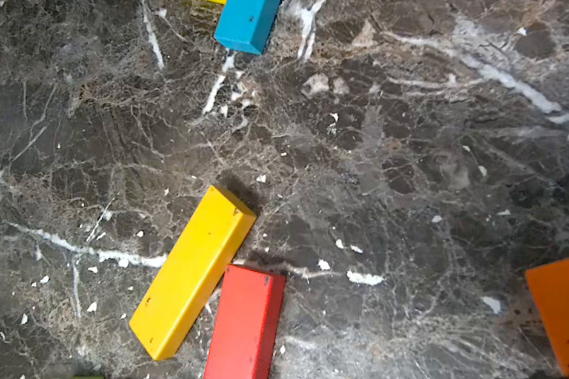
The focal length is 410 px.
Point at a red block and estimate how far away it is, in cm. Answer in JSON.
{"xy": [242, 337], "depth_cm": 20.4}
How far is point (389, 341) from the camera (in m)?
0.189
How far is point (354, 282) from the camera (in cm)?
20.2
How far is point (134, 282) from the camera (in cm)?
25.8
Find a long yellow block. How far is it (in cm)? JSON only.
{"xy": [221, 221], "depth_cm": 22.2}
